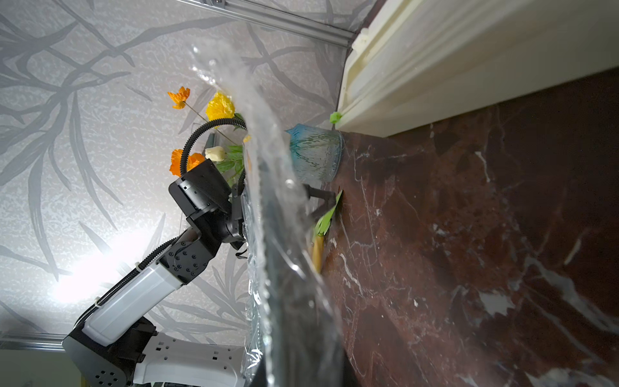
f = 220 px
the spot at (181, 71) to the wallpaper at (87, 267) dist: 64.3 centimetres
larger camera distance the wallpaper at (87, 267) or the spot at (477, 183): the wallpaper at (87, 267)
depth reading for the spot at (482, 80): 13.1 centimetres
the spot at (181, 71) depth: 61.6 centimetres
